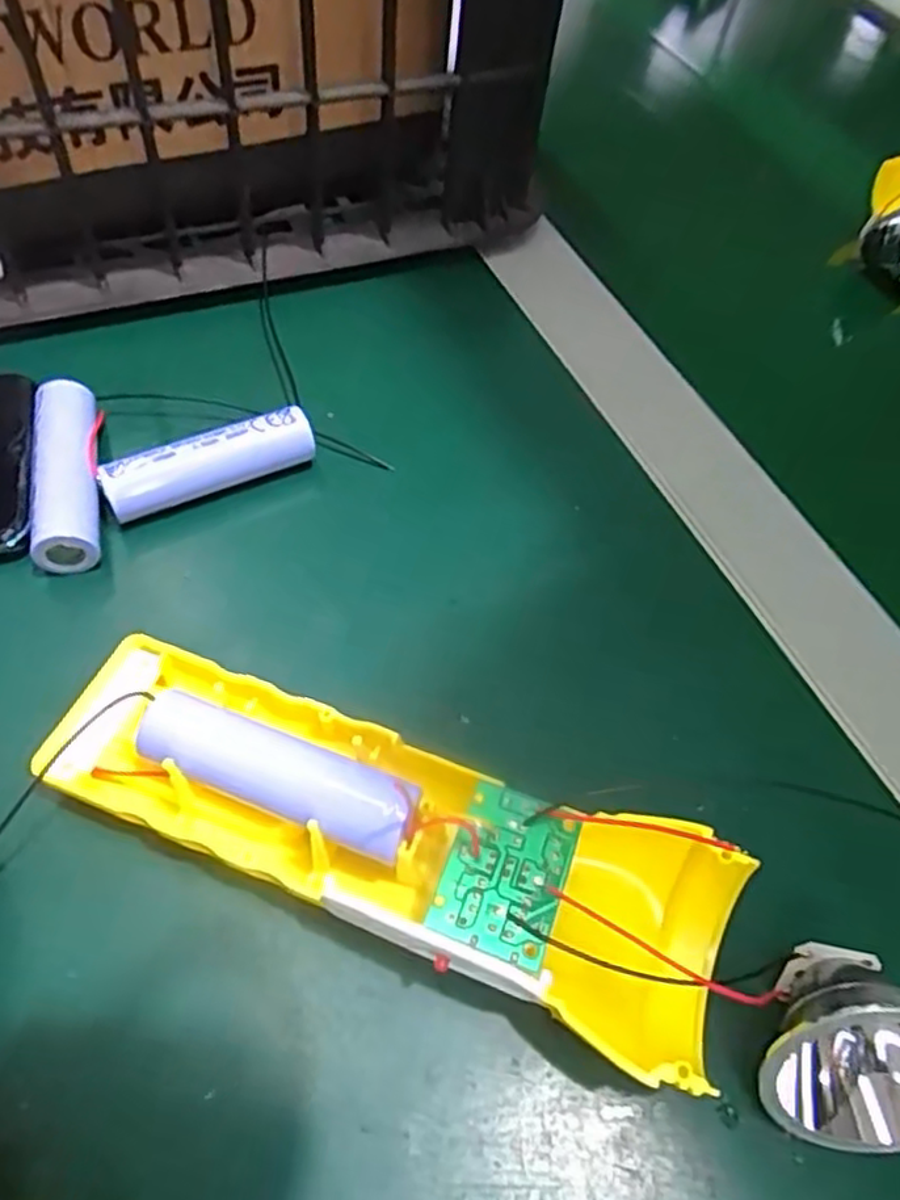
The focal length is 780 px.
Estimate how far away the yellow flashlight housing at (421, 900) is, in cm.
18.3
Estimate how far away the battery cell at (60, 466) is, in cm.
24.2
